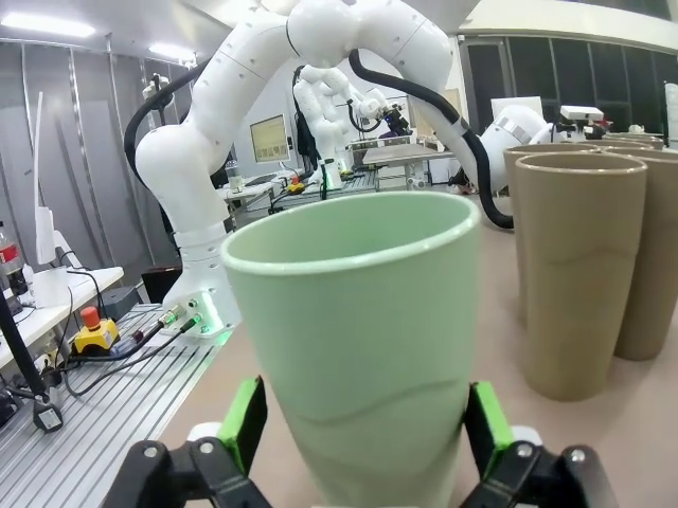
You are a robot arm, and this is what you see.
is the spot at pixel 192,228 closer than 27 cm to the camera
No.
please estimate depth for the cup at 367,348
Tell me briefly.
Maybe 8.7 cm.
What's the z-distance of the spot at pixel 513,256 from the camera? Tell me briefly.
Estimated at 48.4 cm.
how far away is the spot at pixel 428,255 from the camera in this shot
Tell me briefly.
Estimated at 8.0 cm.
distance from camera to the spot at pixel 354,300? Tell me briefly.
8.1 cm, roughly.
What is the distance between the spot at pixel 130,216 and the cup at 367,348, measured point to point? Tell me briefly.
Close to 441.1 cm.
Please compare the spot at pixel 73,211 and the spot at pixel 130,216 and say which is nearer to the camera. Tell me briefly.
The spot at pixel 73,211, I think.
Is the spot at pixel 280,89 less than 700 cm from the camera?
Yes.
